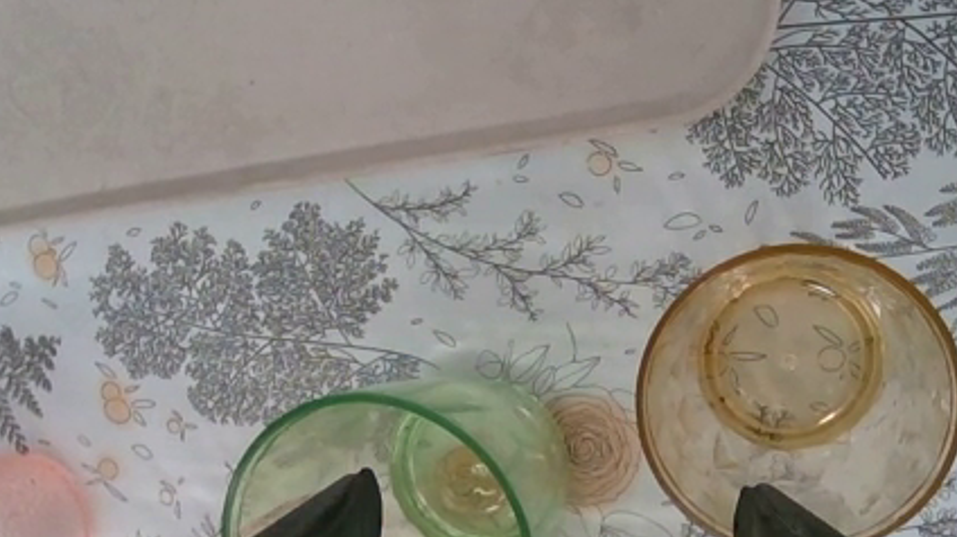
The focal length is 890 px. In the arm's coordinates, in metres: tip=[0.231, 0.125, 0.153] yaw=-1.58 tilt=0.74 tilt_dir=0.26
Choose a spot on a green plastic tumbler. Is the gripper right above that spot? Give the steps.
Green plastic tumbler: pixel (484, 504)
Spot straight below the gripper: (627, 425)
Error right in the image ≈ -0.064 m
Error up in the image ≈ -0.047 m
Image right, in the arm's axes = (cos(yaw), sin(yaw)) = (cos(-1.58), sin(-1.58)) = (-0.009, -1.000)
Image up, in the arm's axes = (-sin(yaw), cos(yaw)) = (1.000, -0.009)
Move = error right * image right + error up * image up = -0.064 * (-0.009, -1.000) + (-0.047) * (1.000, -0.009) = (-0.046, 0.064) m
Goal = tip + move = (0.231, 0.125) + (-0.046, 0.064) = (0.185, 0.189) m
Distance to move = sqrt((-0.046)^2 + 0.064^2) = 0.079 m
Lined up (within 0.02 m)? 0.079 >= 0.02, so no
